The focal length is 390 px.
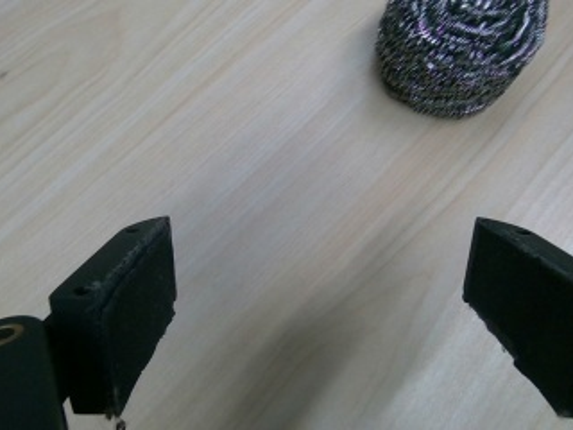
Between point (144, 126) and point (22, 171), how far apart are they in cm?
5.4

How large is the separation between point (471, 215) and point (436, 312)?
0.133 ft

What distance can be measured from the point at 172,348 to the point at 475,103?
0.147 metres

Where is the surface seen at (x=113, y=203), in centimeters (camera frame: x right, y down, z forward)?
(-7.0, -0.5, 15.7)

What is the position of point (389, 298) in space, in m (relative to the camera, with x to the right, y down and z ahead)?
(0.038, 0.031, 0.143)

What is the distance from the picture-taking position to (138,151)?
0.536 feet

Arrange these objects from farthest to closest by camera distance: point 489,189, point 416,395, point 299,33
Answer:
point 299,33
point 489,189
point 416,395

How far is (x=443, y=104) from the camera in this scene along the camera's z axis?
0.152m

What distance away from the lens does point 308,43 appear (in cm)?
17.6

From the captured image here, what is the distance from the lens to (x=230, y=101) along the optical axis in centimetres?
16.9

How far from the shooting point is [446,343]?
0.137m

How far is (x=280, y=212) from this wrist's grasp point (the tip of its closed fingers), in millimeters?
43

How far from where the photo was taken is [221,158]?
161 millimetres

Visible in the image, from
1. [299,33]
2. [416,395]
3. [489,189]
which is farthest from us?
[299,33]

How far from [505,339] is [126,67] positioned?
0.586 ft

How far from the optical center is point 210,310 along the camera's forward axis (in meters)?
0.143

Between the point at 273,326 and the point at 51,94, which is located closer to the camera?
the point at 273,326

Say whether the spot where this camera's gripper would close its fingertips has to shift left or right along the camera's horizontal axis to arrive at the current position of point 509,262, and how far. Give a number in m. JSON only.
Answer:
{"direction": "right", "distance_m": 0.038}

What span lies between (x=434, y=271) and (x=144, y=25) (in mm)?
169

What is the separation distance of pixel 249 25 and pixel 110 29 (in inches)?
2.61

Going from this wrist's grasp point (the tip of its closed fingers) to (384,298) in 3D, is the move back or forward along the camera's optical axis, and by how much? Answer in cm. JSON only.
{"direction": "forward", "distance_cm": 2.9}

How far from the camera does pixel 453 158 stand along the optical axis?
15.8cm

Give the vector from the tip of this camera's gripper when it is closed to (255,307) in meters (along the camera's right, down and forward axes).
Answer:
(-0.021, 0.026, 0.030)

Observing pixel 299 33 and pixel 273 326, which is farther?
pixel 299 33

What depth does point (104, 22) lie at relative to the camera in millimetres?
184

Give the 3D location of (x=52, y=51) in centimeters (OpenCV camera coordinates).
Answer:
(-10.9, -7.6, 18.0)
